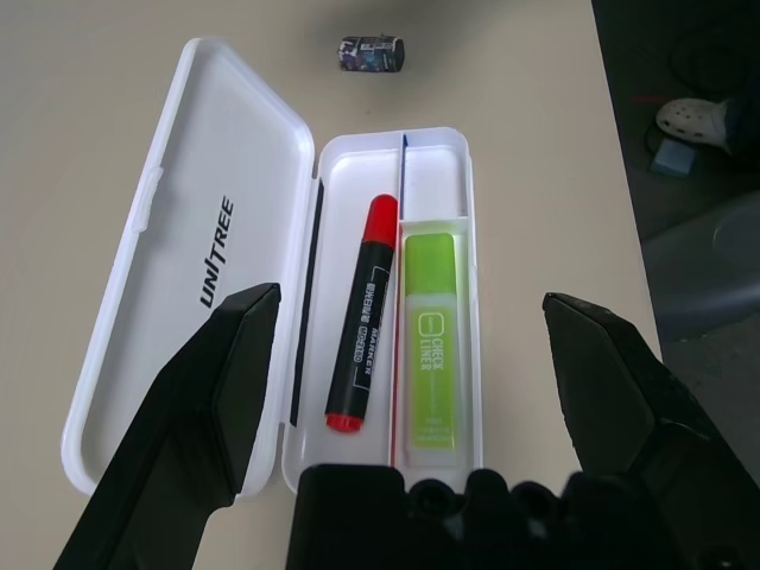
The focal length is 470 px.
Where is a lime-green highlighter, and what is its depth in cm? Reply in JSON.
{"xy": [431, 329], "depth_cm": 22.1}
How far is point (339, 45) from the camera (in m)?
0.341
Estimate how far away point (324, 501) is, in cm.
6.0
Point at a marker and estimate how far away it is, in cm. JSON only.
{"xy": [360, 337], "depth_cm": 22.3}
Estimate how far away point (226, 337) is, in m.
0.093
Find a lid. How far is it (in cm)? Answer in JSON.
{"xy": [429, 270], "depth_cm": 23.6}
